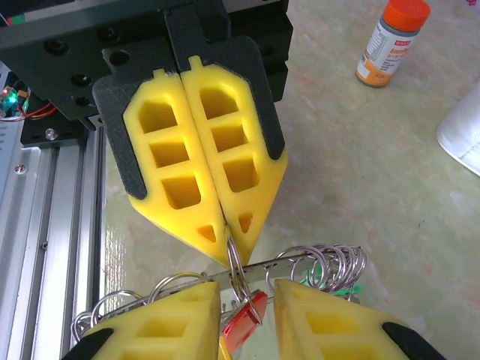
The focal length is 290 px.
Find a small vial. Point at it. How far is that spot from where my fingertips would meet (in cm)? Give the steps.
Where the fingertips would meet: pixel (247, 294), depth ≈ 9.3 cm
Small vial: pixel (402, 20), depth ≈ 35.1 cm
Forward = object depth − fingertip depth = 35.1 − 9.3 = 25.8 cm
Right of the fingertips ≈ 19.3 cm
Down from the fingertips ≈ -23.1 cm
Distance = √(forward² + right² + down²) = √(25.8² + 19.3² + (-23.1)²) = 39.6 cm
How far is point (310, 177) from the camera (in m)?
0.343
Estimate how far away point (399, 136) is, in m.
0.388
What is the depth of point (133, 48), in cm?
9.4
